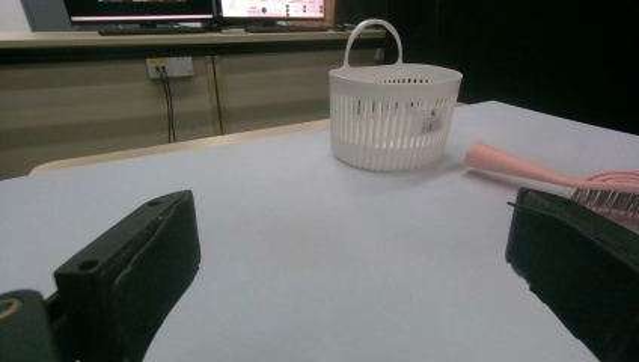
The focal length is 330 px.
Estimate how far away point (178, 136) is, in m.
1.429
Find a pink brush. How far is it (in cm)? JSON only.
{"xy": [550, 175], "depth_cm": 31.4}
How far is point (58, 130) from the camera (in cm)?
121.3
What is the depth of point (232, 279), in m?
0.224
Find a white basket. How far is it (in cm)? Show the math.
Location: (394, 115)
Edges: (329, 83), (452, 114)
Size in the image = √((452 − 329)² + (114 − 83)²) = 127 px
Actual size ≈ 14.2 cm
Depth = focal length × actual size / size in the image = 330 × 14.2 / 127 = 36.9 cm
